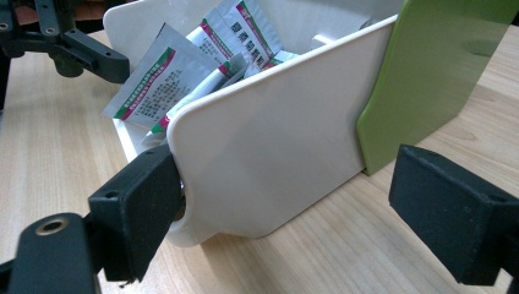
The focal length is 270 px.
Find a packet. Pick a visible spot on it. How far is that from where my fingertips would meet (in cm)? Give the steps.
Where the fingertips would meet: at (280, 162), depth ≈ 11.2 cm
Packet: at (175, 65), depth ≈ 17.4 cm
Forward = object depth − fingertip depth = 17.4 − 11.2 = 6.2 cm
Right of the fingertips ≈ -6.4 cm
Down from the fingertips ≈ -6.0 cm
Total distance = √(forward² + right² + down²) = √(6.2² + (-6.4)² + (-6.0)²) = 10.7 cm
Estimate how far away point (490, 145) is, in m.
0.208
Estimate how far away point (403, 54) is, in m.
0.125
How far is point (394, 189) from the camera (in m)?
0.093
